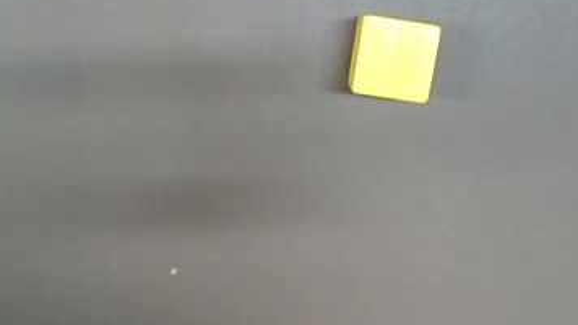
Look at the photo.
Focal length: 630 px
the yellow block at 393,51, width
A) 45.0 cm B) 5.2 cm C) 21.9 cm D) 10.7 cm

B

At what distance from the camera does the yellow block at 393,51 appear?
A) 79.8 cm B) 328.6 cm C) 39.3 cm D) 161.9 cm

C

